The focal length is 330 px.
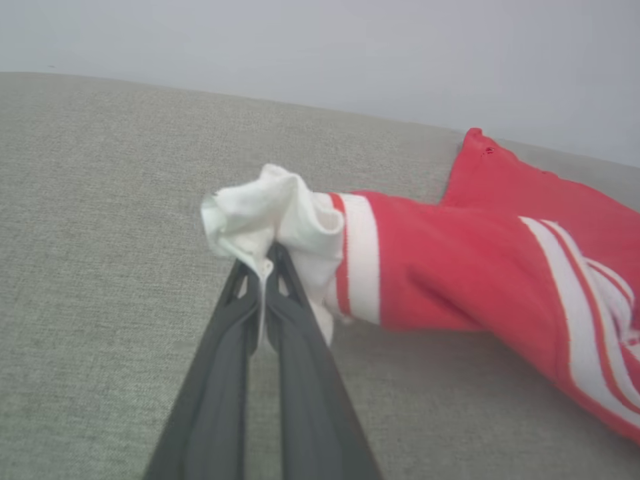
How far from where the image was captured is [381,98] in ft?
1.898

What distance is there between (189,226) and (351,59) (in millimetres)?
451

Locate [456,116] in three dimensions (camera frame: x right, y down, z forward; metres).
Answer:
(0.247, -0.227, 0.620)

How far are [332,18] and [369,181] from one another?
343 mm

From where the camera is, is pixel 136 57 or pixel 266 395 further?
pixel 136 57

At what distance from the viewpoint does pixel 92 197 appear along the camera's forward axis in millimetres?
203

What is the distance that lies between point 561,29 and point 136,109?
2.099ft

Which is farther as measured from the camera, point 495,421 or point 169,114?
point 169,114

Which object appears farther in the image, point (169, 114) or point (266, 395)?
point (169, 114)

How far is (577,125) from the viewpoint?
656 mm

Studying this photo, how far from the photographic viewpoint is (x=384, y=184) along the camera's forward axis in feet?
0.959

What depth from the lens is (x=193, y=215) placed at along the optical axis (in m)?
0.212

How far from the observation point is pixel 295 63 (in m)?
0.520

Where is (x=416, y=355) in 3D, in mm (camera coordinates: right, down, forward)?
(52, 62, 187)

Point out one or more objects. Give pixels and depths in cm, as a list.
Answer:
- pale wall (254,40): 48.9 cm

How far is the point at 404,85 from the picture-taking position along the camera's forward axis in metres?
0.566

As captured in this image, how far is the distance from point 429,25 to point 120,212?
0.529 metres

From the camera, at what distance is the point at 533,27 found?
52.3cm
